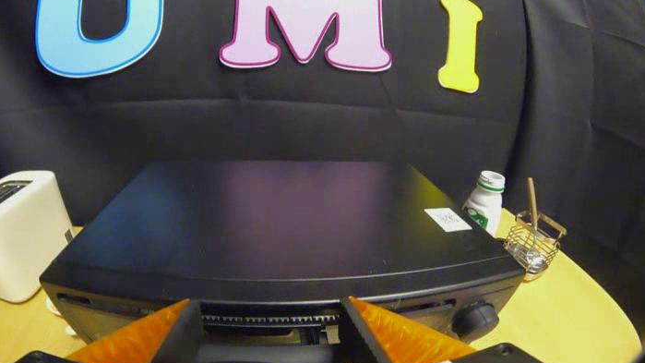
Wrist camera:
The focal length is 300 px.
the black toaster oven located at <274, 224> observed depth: 21.2 cm
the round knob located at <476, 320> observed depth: 17.4 cm
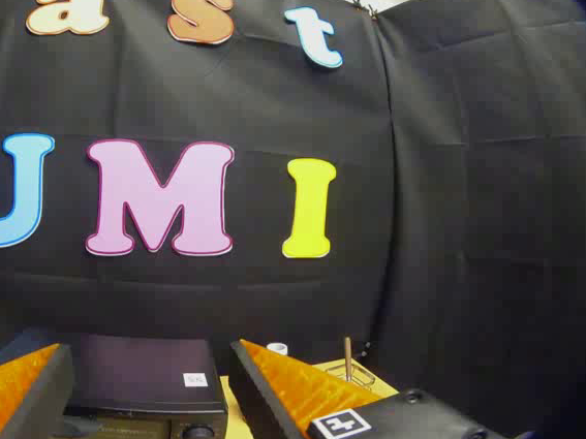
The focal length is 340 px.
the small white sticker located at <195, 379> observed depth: 38.9 cm
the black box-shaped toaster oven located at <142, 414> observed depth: 29.1 cm
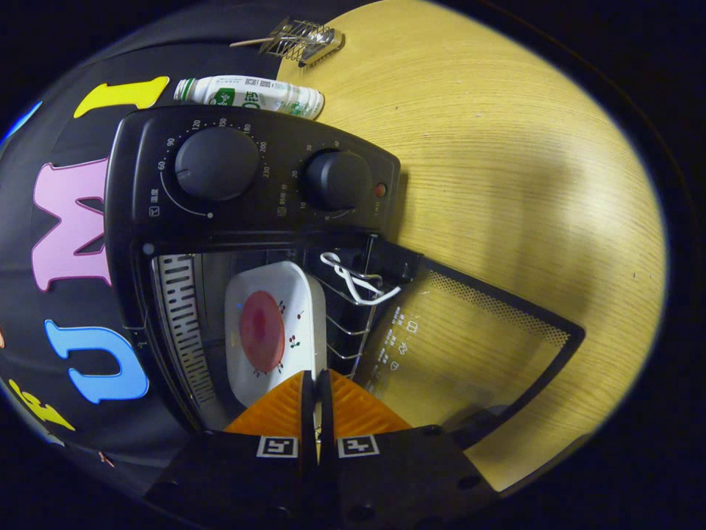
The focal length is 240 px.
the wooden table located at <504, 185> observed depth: 12.9 cm
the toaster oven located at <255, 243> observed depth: 10.9 cm
